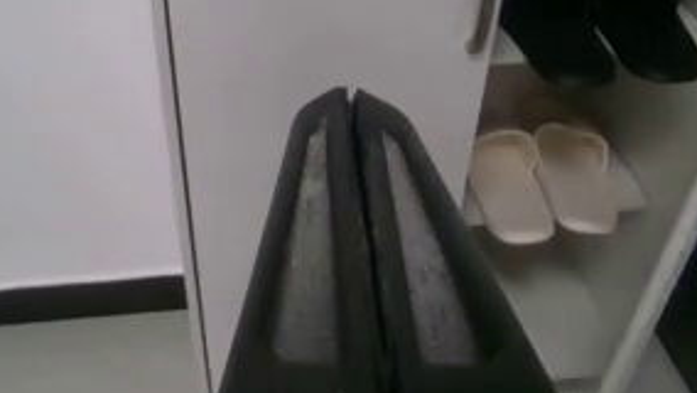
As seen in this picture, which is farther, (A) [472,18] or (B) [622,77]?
(B) [622,77]

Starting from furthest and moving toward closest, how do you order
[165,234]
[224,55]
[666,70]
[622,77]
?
[165,234] → [622,77] → [666,70] → [224,55]

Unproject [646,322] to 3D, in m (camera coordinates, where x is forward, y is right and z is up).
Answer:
(1.023, 0.362, -0.153)

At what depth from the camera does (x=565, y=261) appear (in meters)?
1.248

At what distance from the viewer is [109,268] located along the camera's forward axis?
1243mm

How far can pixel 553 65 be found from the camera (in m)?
0.783

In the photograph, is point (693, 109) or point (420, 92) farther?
point (693, 109)

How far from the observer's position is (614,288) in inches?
43.82

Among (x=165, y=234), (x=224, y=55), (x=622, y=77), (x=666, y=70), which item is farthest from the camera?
(x=165, y=234)

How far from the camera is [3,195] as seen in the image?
3.610 ft

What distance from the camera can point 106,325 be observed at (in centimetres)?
128.3

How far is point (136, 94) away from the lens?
1027 mm

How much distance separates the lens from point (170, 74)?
62.1cm

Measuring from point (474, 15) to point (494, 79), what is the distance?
416 millimetres

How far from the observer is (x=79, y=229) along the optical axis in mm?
1174

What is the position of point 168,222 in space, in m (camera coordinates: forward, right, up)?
(1.199, -0.273, -0.038)

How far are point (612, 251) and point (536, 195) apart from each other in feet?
0.593

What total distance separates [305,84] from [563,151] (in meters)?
0.474

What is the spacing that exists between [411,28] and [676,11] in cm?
35.7

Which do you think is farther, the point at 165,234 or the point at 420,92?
the point at 165,234

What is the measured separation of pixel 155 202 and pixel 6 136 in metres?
0.233

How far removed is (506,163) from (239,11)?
509 millimetres

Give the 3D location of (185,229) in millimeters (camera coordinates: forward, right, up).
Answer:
(754, -155, -31)
